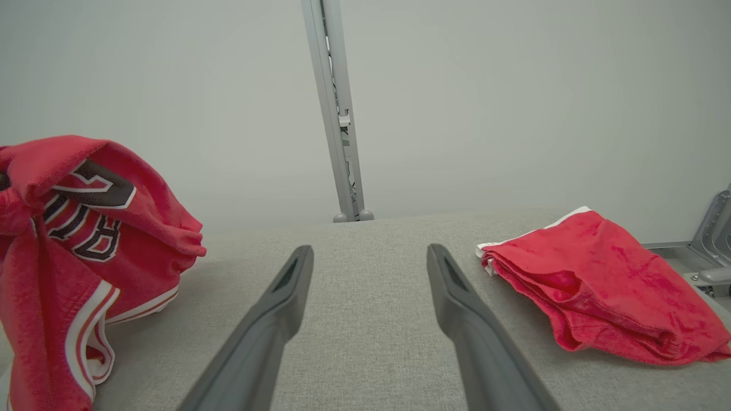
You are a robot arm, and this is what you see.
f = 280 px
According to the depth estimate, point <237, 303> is 12.4 inches from the camera.
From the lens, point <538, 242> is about 11.6 inches away.
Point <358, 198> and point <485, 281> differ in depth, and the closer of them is point <485, 281>.
